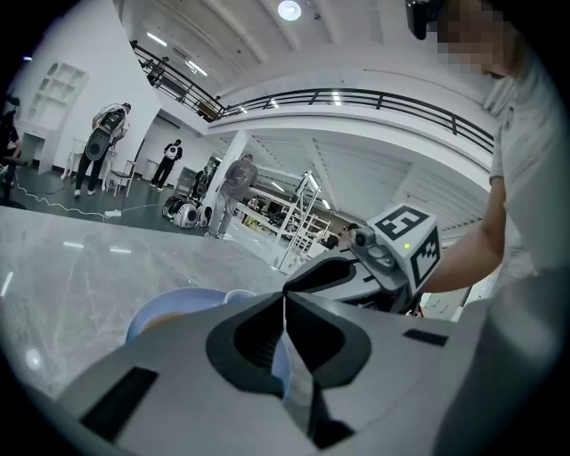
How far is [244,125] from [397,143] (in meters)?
3.033

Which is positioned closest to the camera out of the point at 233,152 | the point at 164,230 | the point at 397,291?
the point at 397,291

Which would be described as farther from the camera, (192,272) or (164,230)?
(164,230)

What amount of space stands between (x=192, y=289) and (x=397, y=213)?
36.8cm

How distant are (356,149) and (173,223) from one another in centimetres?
353.9

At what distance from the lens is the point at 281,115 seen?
2.059 metres

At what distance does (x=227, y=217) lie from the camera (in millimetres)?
2285

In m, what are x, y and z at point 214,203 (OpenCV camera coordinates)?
(-1.554, -0.511, 2.796)

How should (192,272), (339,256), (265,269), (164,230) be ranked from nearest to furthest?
(339,256) → (192,272) → (265,269) → (164,230)

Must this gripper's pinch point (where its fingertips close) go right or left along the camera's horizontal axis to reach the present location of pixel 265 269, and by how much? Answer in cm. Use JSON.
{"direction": "left", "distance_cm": 8.3}

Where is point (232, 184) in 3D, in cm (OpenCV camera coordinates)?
(-82.7, -67.8, 206.6)

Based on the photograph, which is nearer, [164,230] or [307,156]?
[164,230]

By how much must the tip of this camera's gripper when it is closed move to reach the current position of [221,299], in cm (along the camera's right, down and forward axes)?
(-14.2, 10.5, 14.3)

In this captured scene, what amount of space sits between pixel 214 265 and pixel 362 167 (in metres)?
3.125

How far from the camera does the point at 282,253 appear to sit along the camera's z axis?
7.749 feet

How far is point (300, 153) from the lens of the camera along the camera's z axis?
327.8cm

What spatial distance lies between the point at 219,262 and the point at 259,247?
194.4 cm

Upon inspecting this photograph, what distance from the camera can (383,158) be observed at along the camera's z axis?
1853mm

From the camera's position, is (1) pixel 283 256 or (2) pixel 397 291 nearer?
(2) pixel 397 291

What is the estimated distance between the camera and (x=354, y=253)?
17.0cm

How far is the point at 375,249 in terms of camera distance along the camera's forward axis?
14.2cm

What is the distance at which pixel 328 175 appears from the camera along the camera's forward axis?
3675 mm

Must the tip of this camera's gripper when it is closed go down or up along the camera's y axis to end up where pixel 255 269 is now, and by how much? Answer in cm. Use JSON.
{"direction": "down", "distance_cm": 11.6}

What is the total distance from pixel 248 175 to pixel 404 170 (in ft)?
8.893

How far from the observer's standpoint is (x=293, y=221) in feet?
7.260

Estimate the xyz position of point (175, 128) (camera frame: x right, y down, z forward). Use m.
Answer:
(-3.844, -3.464, 3.339)

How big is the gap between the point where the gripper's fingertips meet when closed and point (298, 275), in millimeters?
66
